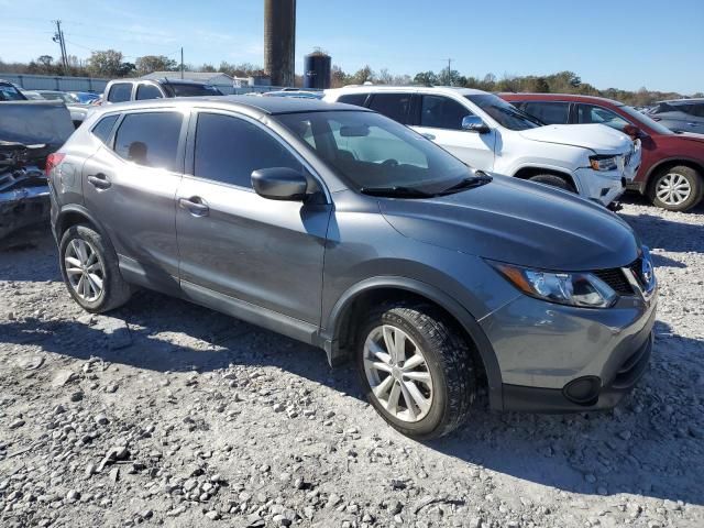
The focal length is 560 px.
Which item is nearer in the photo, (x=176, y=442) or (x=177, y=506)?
(x=177, y=506)

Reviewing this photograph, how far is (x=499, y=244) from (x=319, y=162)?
1.14 metres

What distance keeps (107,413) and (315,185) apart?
1780mm

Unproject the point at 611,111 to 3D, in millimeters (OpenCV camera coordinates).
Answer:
(4095, -2408, 8820)

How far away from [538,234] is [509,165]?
4.31m

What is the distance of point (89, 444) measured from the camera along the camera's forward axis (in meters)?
2.93

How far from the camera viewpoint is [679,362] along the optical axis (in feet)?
12.4

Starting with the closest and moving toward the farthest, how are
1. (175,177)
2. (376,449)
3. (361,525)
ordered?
(361,525)
(376,449)
(175,177)

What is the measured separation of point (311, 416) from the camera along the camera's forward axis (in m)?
3.22

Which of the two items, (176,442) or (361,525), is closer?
(361,525)

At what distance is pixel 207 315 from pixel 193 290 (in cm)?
86

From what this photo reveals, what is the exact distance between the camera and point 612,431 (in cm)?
307

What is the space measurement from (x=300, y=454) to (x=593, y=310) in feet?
5.25

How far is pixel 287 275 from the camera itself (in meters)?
3.21

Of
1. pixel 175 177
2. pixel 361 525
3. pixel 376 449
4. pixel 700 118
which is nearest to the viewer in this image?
pixel 361 525

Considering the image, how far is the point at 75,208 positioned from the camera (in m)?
4.32

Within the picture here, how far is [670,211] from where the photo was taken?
870 centimetres

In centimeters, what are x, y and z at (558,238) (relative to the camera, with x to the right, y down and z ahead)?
(101, -13, 274)

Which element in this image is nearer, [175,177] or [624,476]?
[624,476]

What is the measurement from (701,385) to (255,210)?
297 centimetres

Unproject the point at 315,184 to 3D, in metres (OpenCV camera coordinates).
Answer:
(-0.21, -0.44, 3.11)

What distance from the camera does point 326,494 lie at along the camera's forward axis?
2.60 metres

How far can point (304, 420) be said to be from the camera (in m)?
3.17
